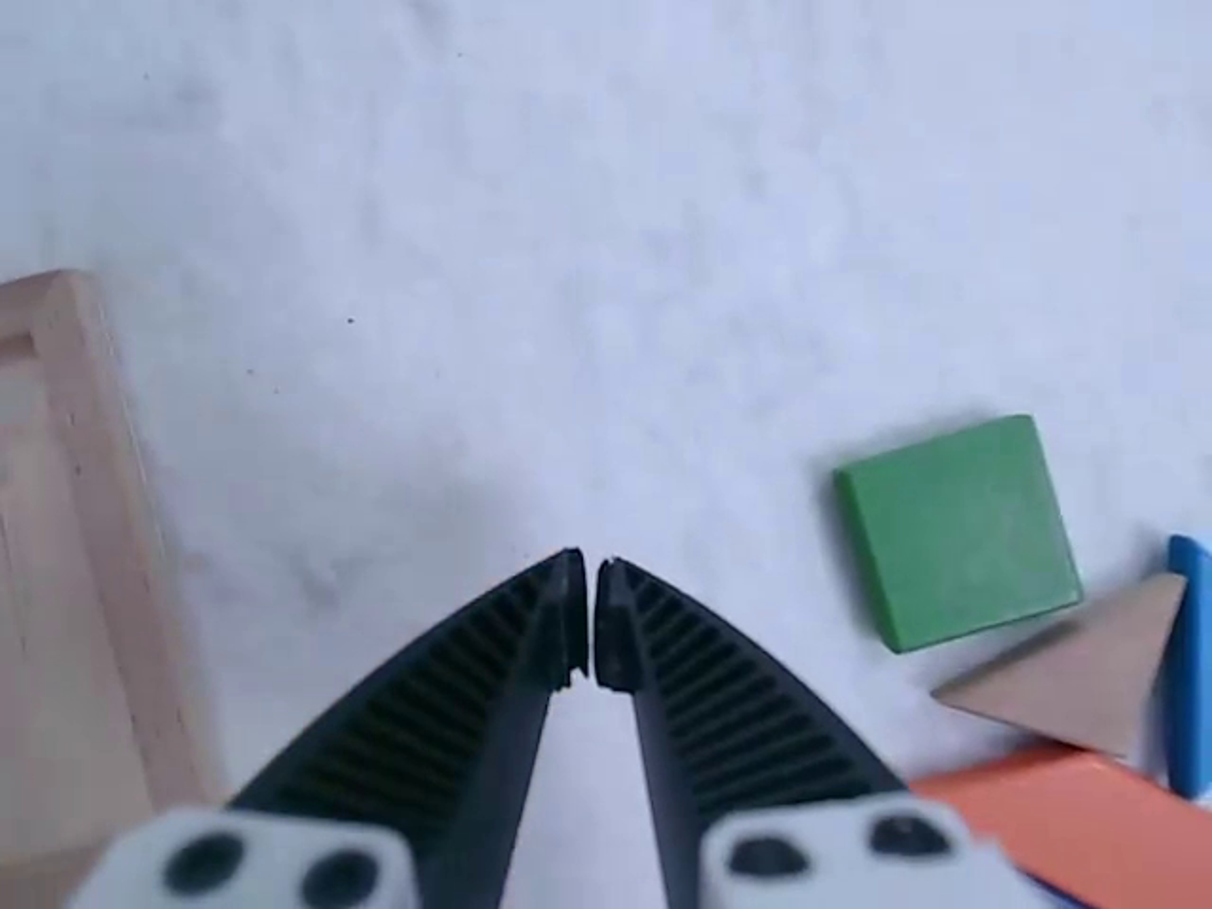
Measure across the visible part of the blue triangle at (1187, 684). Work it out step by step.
Actual size ≈ 5.0 cm
Edge pixels: (1187, 538), (1187, 796)
Apparent size = 796 - 538 = 258 px
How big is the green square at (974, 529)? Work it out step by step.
Actual size ≈ 3.8 cm
Edge pixels: (857, 563), (1058, 505)
Apparent size = sqrt((1058 - 857)^2 + (563 - 505)^2) = 209 px
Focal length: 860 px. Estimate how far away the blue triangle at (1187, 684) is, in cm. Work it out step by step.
Depth = focal length * actual size / apparent size = 860 * 5.0 / 258 = 16.7 cm
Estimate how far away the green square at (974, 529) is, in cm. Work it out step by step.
Depth = focal length * actual size / apparent size = 860 * 3.8 / 209 = 15.6 cm
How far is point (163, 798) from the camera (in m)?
0.178
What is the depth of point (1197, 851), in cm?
16.3
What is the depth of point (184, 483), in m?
0.177
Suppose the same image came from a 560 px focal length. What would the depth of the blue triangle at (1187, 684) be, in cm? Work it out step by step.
Depth = focal length * actual size / apparent size = 560 * 5.0 / 258 = 10.9 cm
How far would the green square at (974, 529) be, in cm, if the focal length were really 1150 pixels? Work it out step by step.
Depth = focal length * actual size / apparent size = 1150 * 3.8 / 209 = 20.9 cm
